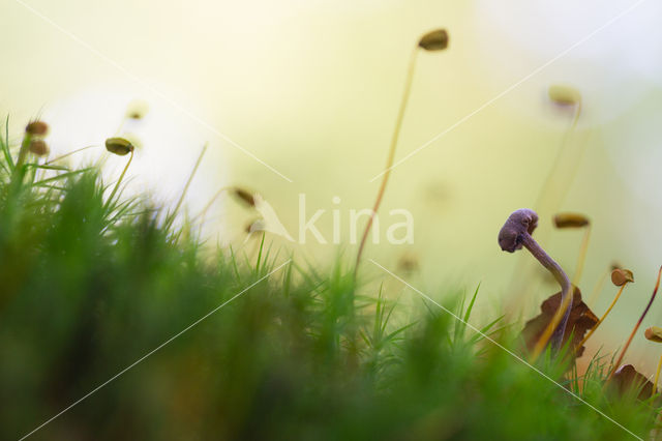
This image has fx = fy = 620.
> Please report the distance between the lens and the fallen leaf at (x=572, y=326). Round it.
12 centimetres
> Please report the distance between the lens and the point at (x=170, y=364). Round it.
8 centimetres
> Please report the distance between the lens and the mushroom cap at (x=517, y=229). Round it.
11 centimetres
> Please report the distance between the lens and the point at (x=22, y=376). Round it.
7 centimetres
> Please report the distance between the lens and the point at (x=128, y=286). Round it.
8 centimetres
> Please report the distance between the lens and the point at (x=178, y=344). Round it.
8 centimetres
